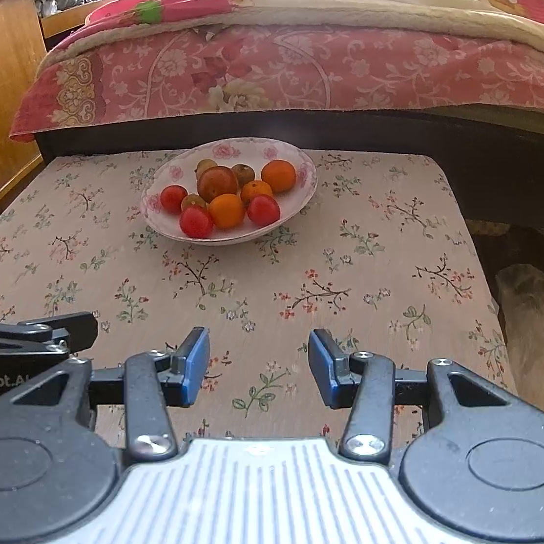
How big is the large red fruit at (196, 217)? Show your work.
Actual span ≈ 3.0 cm
Opposite edges: (196, 205), (196, 238)
Span in pixels = 238 - 205 = 33 px
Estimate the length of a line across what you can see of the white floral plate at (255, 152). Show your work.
Actual span ≈ 17.7 cm
Opposite edges: (141, 209), (316, 174)
Span in pixels = √((316 - 141)² + (209 - 174)²) = 178 px
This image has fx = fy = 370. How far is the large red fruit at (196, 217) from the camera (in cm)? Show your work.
Depth = focal length × actual span / span in pixels = 370 × 3.0 / 33 = 33.6 cm
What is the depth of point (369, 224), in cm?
33.7
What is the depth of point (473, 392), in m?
0.072
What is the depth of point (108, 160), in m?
0.496
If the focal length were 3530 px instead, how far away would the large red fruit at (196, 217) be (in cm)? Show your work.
Depth = focal length × actual span / span in pixels = 3530 × 3.0 / 33 = 320.9 cm
